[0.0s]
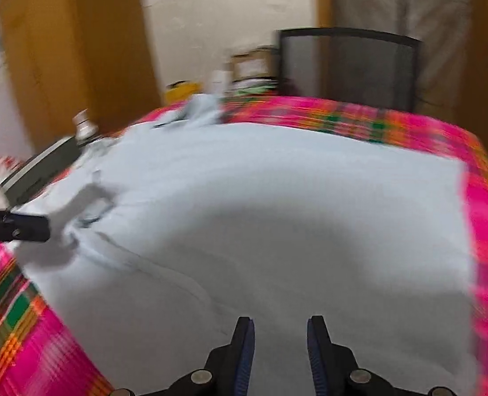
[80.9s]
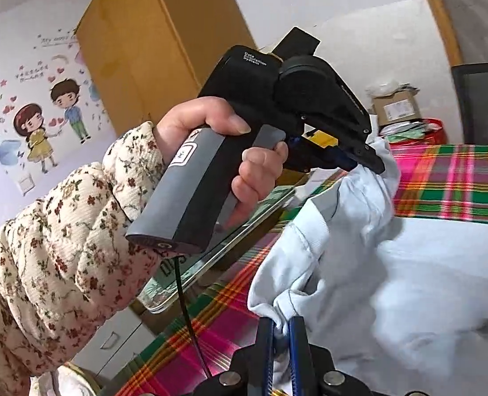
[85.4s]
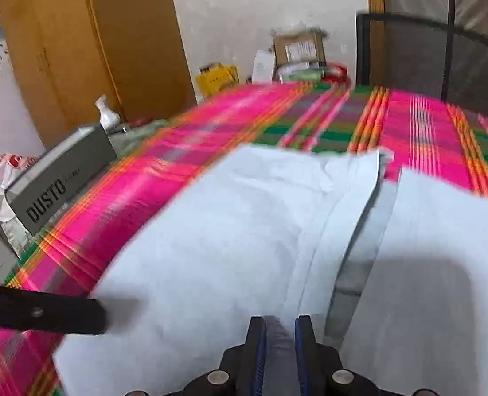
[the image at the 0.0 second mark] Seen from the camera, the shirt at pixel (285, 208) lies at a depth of 24.4 centimeters.
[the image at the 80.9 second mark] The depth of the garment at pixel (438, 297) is 15.9 centimeters.
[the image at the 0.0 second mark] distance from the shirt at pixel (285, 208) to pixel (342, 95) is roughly 63.6 centimeters
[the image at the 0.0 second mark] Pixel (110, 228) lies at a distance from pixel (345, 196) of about 24.1 centimeters.
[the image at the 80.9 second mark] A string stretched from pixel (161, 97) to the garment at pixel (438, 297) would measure 132.2 centimeters.
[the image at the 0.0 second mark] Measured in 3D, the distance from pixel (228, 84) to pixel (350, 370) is 139.3 centimeters.
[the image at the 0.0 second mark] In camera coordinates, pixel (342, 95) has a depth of 73.5 centimeters.
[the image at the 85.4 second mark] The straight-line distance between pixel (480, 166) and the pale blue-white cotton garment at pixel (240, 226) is 26.6 centimeters.
